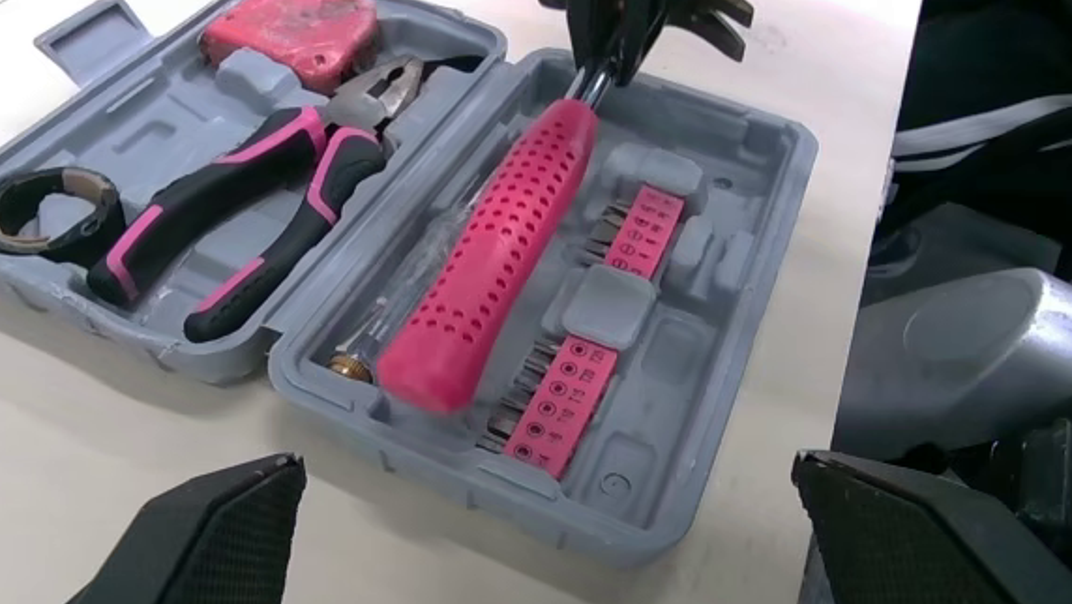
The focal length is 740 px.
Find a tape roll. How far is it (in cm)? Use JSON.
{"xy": [38, 207], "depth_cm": 24.7}
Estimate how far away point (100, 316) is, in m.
0.210
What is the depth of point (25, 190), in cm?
24.5
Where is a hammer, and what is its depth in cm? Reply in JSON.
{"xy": [486, 246], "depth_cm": 18.7}
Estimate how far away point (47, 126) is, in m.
0.257
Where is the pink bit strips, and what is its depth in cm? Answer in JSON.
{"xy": [580, 368], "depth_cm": 21.1}
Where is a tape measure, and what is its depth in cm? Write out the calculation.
Pixel: (291, 17)
Endpoints: (228, 10), (371, 47)
Apparent size = sqrt((371 - 228)^2 + (47 - 10)^2) = 148 px
Physical size ≈ 6.0 cm
Depth = focal length * physical size / apparent size = 740 * 6.0 / 148 = 30.0 cm
